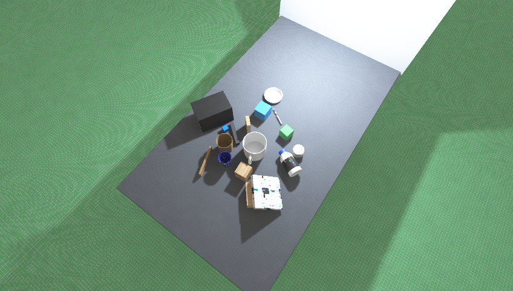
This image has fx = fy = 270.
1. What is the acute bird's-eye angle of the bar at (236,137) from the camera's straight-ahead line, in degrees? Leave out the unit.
16
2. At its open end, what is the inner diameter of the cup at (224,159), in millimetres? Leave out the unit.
46
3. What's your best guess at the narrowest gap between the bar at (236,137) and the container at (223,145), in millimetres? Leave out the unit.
13
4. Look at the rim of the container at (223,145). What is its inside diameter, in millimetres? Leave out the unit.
58
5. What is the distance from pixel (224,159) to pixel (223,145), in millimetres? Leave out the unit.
61
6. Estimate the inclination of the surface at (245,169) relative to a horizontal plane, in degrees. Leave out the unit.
0
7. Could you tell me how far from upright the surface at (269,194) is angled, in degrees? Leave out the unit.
61
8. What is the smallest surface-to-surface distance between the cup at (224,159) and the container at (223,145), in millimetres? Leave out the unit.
9
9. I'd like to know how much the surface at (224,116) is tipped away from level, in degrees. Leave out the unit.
90
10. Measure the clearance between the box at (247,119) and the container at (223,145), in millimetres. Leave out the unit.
73
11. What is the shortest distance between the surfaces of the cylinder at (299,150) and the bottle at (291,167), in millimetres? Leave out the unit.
12
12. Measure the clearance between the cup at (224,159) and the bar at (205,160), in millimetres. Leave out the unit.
50
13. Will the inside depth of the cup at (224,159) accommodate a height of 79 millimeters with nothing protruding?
No
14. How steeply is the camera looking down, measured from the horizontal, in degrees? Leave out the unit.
64
